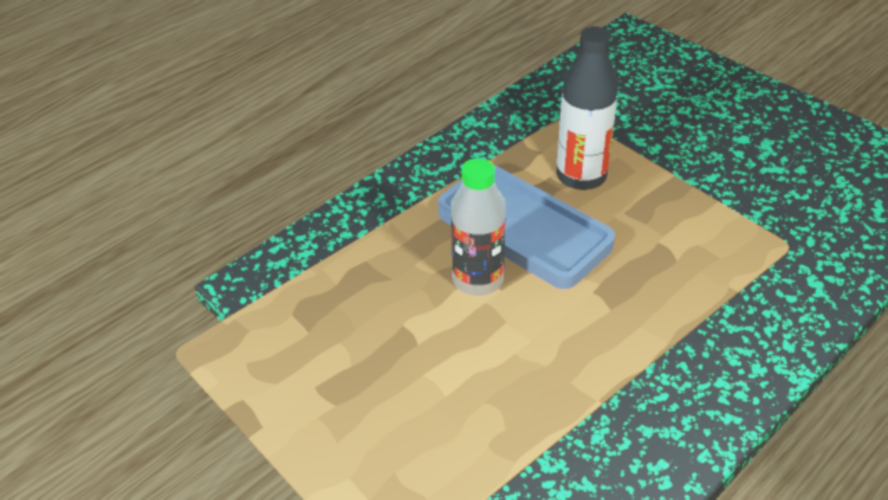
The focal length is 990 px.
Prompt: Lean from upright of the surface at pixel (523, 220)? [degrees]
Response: 90

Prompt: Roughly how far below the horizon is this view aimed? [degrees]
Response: 44

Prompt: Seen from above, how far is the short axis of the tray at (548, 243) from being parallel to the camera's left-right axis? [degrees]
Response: 47

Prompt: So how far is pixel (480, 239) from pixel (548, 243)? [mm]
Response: 121

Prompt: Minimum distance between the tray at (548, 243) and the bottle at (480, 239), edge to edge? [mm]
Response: 13

